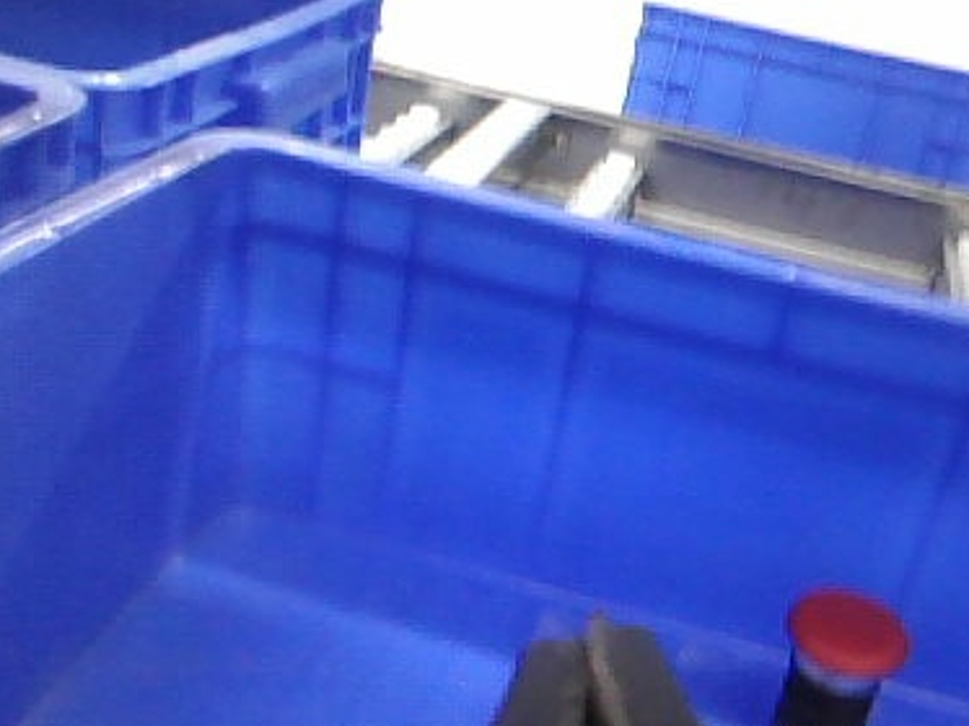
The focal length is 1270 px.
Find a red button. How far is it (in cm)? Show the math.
Pixel: (845, 633)
Edges: (791, 618), (909, 652)
Apparent size = sqrt((909 - 791)^2 + (652 - 618)^2) = 123 px
Physical size: about 3.7 cm
Distance from the camera = focal length * physical size / apparent size = 1270 * 3.7 / 123 = 38.2 cm
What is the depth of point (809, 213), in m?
1.112
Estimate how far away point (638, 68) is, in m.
1.446
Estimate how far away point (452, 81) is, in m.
1.143
